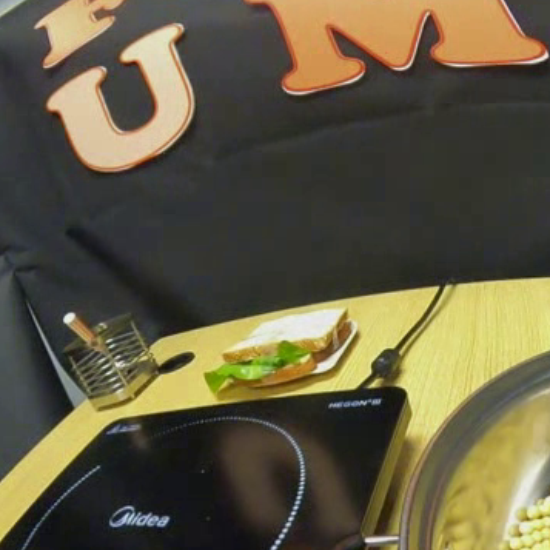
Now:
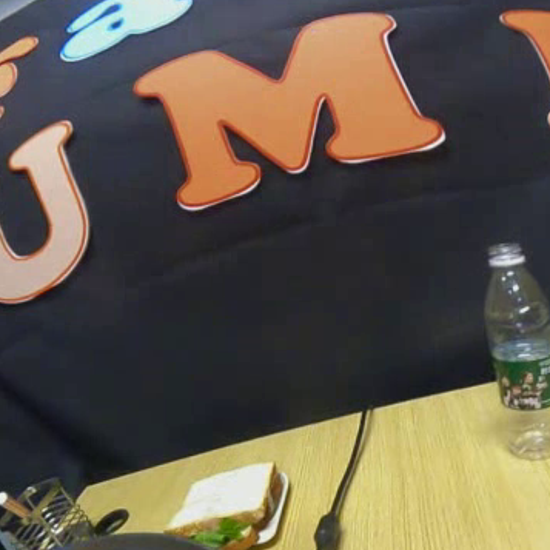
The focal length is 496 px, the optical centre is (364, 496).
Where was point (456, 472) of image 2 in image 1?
[531, 337]
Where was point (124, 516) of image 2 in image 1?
[189, 358]
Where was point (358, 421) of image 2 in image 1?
[436, 291]
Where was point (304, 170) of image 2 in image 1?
[407, 68]
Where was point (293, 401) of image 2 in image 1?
[373, 272]
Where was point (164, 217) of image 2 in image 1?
[267, 102]
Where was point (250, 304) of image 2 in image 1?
[346, 179]
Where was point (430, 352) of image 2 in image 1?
[517, 249]
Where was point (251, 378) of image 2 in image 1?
[340, 249]
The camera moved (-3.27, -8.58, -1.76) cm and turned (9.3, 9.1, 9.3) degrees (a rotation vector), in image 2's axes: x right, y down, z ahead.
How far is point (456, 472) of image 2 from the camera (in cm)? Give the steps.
Match in image 1: (531, 337)
Lens distortion: too large to triangulate
Depth ≈ 48.4 cm
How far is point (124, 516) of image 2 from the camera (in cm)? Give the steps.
Match in image 1: (189, 358)
Lens distortion: too large to triangulate
Depth ≈ 58.7 cm
